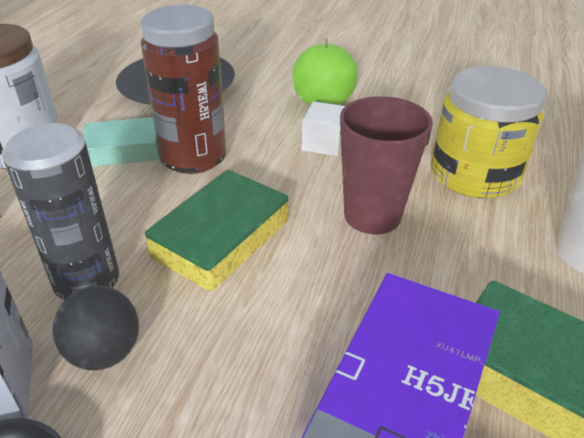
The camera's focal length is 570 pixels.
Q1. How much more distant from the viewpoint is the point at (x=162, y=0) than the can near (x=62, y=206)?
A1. Just about 564 mm.

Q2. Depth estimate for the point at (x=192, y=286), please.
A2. It's roughly 450 mm from the lens.

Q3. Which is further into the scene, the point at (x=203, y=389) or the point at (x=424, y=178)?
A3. The point at (x=424, y=178) sits farther back.

